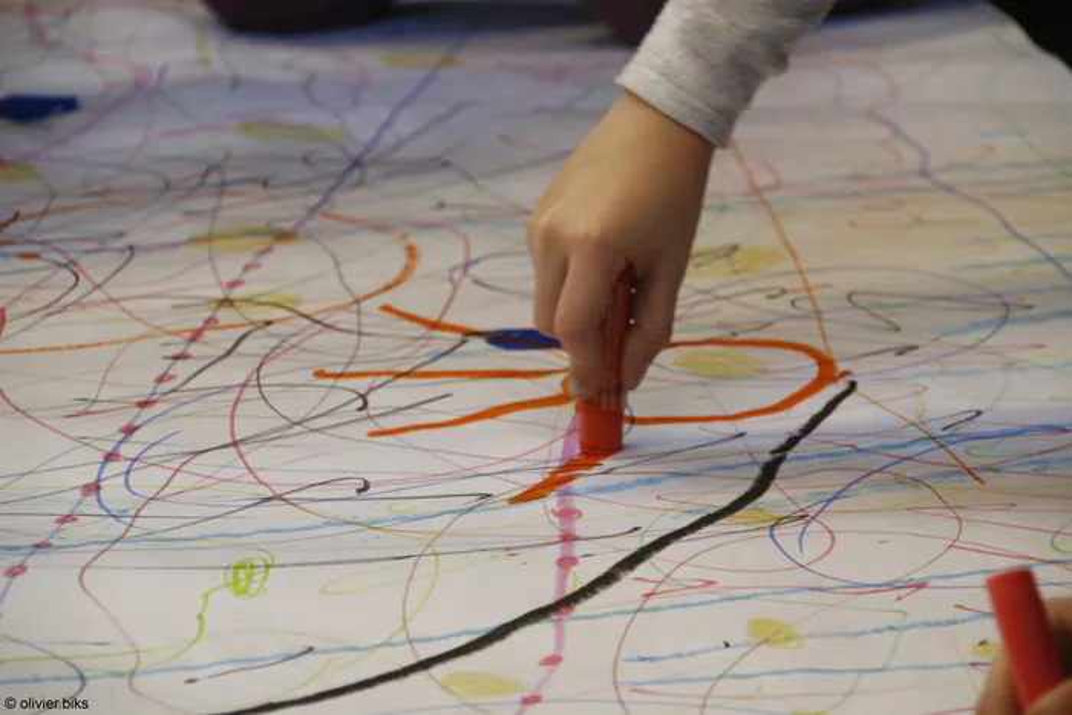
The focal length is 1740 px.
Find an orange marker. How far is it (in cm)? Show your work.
Position in the image: (610, 392)
Edge pixels: (596, 453), (627, 265)
Size in the image = √((627 - 596)² + (453 - 265)²) = 191 px
True size ≈ 8.5 cm
Distance from the camera = focal length × true size / size in the image = 1740 × 8.5 / 191 = 77.4 cm
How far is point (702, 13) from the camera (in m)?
0.693
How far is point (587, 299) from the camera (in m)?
0.720
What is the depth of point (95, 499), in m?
0.751
